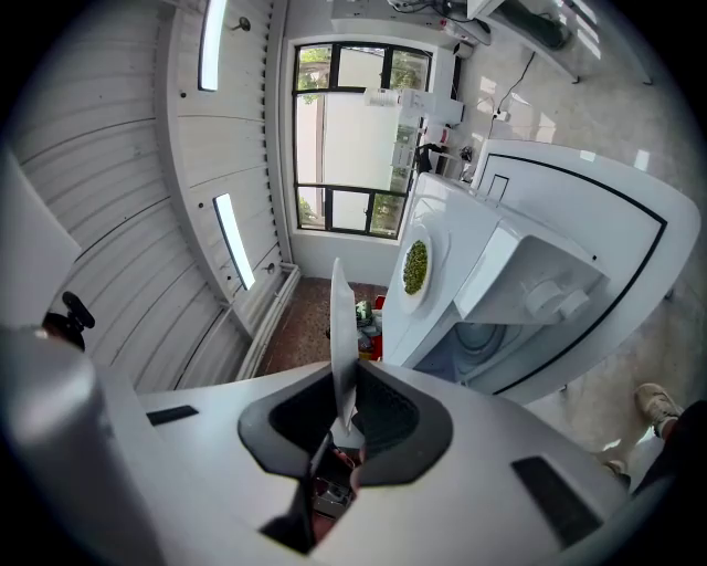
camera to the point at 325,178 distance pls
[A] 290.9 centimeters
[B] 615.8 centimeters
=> A
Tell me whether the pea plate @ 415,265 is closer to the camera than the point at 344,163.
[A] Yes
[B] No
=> A
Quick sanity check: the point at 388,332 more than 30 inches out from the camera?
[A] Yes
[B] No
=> B
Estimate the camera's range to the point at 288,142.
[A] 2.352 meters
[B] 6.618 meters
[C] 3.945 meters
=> A
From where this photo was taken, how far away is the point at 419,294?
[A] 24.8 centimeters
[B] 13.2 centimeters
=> A
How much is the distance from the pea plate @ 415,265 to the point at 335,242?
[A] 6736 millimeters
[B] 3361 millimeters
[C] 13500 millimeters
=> B
